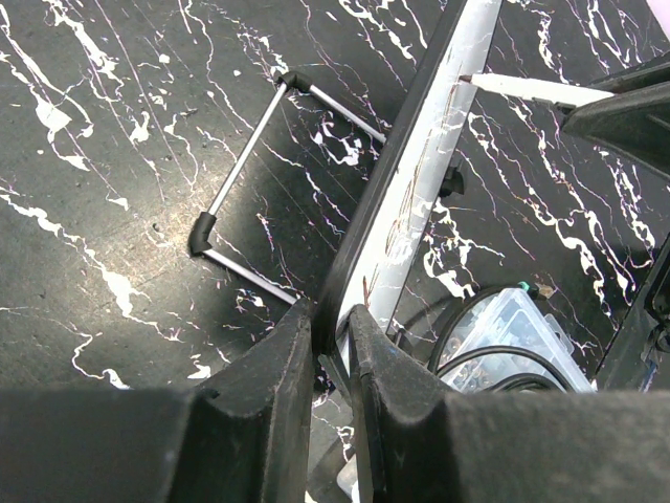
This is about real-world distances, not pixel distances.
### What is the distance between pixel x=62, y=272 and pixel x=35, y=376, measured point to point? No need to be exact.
~6 cm.

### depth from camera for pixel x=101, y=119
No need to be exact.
~28 cm.

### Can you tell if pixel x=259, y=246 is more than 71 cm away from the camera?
No.

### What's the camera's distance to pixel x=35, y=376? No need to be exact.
~24 cm.

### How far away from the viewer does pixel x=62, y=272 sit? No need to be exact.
~26 cm.

